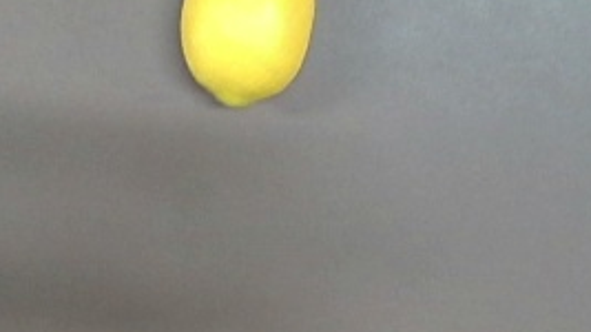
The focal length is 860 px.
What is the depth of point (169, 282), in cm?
48.4
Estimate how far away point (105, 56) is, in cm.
45.9
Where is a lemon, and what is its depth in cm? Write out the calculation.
Pixel: (246, 12)
Edge pixels: (182, 0), (313, 21)
Span in the image = √((313 - 182)² + (21 - 0)²) = 133 px
Real span ≈ 6.4 cm
Depth = focal length · real span / span in the image = 860 · 6.4 / 133 = 41.4 cm
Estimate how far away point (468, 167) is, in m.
0.447
